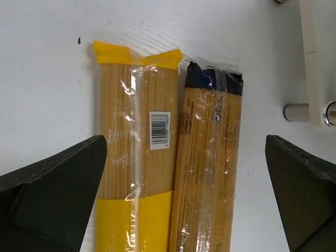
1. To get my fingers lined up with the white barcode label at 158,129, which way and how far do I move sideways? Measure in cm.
3.0 cm to the left
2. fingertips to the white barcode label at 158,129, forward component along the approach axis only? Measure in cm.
7.4 cm
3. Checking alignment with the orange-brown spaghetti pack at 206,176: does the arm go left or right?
Right
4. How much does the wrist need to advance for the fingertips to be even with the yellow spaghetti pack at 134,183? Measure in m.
0.026 m
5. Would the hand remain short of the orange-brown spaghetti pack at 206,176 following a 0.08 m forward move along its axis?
No
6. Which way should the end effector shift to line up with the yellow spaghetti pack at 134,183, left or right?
Left
